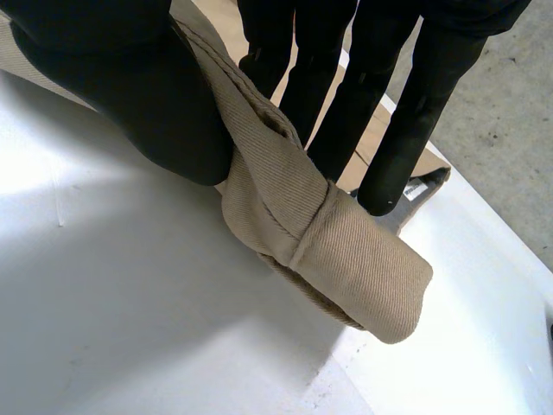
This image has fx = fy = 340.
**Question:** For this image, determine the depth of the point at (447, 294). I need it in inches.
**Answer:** 10.3in

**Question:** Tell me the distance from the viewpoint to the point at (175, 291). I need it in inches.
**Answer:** 5.1in

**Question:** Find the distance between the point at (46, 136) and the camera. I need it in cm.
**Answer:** 13.8cm

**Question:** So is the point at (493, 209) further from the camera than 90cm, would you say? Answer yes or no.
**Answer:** No

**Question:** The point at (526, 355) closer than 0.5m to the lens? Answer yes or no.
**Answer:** Yes

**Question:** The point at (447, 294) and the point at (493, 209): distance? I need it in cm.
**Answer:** 40.1cm

